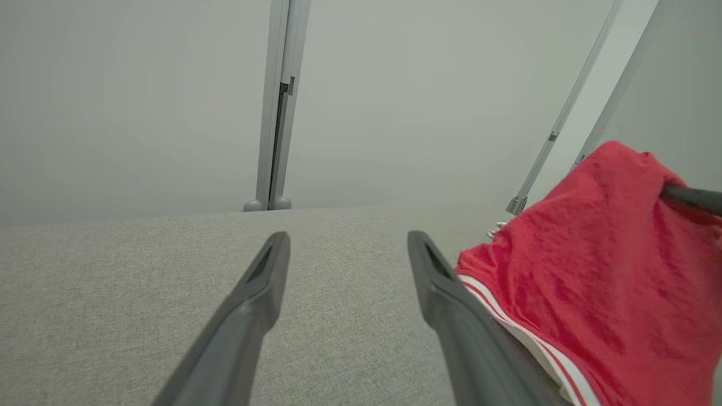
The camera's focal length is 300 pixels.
Operator: How far away from the viewer does pixel (372,180) sit? No need to be exact.
Robot: 81cm
Operator: What's the range from the camera to pixel (92,78)? No need to be exact.
Robot: 41cm
Operator: Estimate how far from the lens pixel (547,88) is. No need to be exact.
Robot: 94cm
Operator: quick q: pixel (296,180) under 200cm from the cam? Reply YES or NO.
Robot: YES
Operator: is pixel (557,172) closer than 300cm to the camera
Reply YES or NO.
Robot: YES
